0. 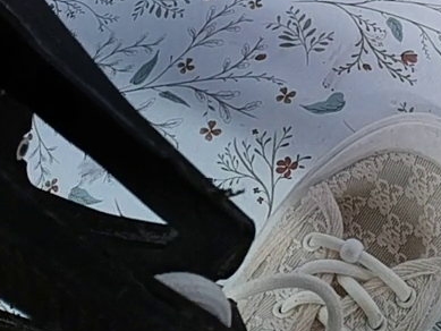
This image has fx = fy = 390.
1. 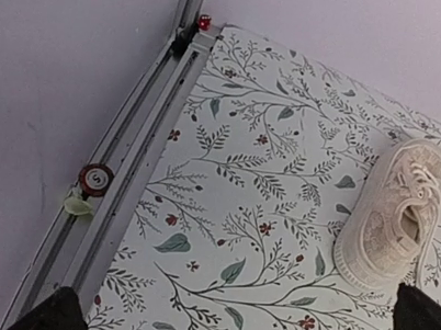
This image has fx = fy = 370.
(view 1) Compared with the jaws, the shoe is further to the right in the image.
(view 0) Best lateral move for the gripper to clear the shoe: left.
